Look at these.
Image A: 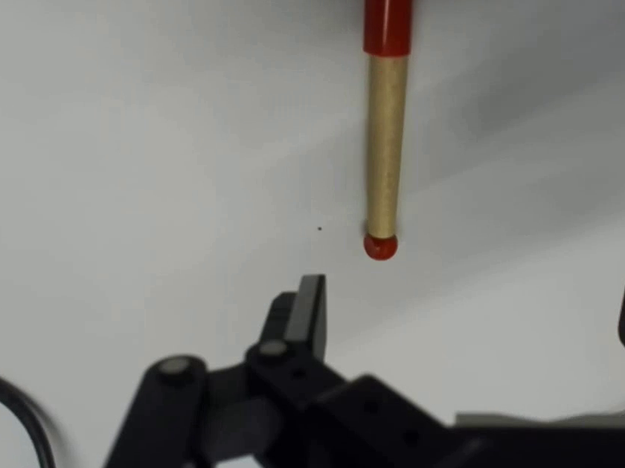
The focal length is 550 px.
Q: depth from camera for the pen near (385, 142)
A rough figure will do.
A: approximately 20 centimeters
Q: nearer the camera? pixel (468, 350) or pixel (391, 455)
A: pixel (391, 455)
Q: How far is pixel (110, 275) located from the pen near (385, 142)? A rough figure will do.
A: approximately 13 centimeters
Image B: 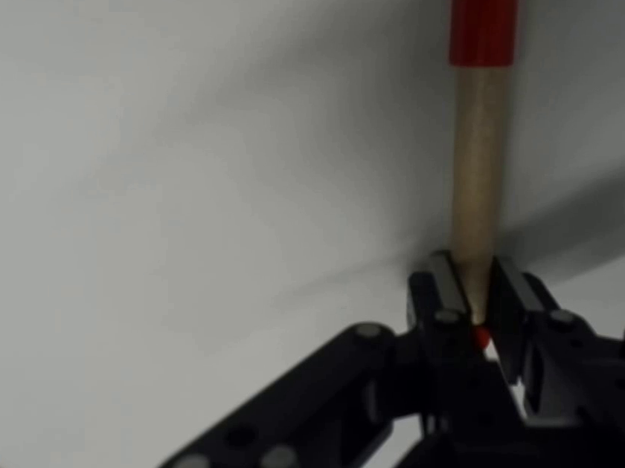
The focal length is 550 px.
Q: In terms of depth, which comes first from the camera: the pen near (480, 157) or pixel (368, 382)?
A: pixel (368, 382)
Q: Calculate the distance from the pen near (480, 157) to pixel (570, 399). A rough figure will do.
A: approximately 7 centimeters
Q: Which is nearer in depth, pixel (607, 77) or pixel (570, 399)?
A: pixel (570, 399)
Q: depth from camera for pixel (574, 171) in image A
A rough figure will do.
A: approximately 22 centimeters
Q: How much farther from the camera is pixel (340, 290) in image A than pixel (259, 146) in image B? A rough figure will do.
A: 8 centimeters
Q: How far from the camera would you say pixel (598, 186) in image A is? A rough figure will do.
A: approximately 22 centimeters
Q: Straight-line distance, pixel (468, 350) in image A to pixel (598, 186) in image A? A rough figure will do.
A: approximately 10 centimeters
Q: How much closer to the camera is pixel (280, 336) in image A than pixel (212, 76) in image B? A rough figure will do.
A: 3 centimeters
